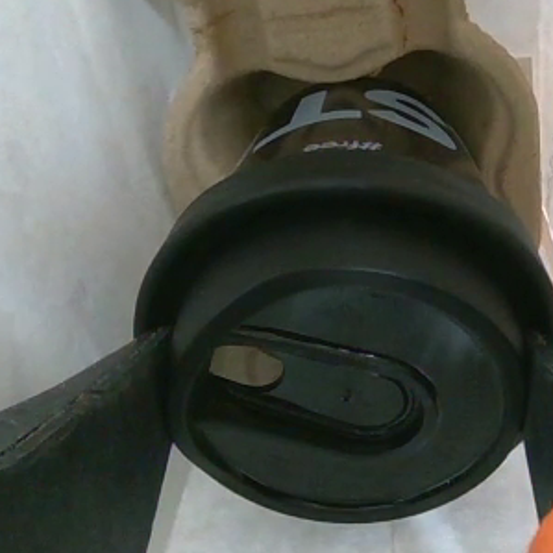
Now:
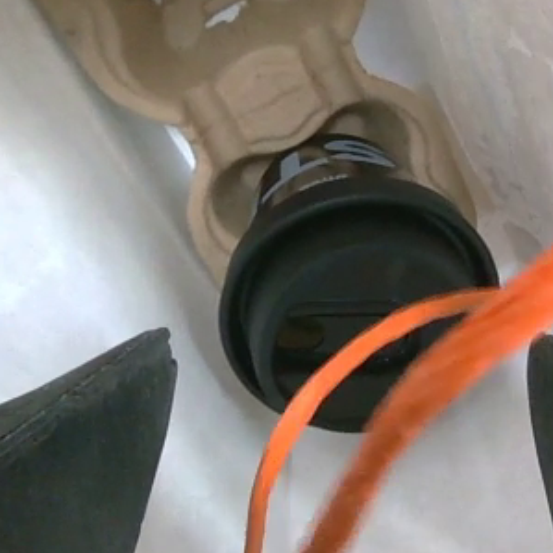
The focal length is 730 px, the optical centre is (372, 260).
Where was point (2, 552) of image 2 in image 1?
on the gripper
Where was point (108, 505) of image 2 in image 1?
on the gripper
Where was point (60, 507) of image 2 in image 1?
on the gripper
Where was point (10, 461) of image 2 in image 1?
on the gripper
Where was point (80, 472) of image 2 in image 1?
on the gripper
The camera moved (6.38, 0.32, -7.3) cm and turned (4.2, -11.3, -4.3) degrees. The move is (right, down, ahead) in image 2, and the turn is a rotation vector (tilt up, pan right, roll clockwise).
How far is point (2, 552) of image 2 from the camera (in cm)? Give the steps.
Match in image 1: it moves with the camera, so can't triangulate
Estimated depth: about 8.2 cm
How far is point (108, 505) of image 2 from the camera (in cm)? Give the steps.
Match in image 1: it moves with the camera, so can't triangulate
Estimated depth: about 11.4 cm
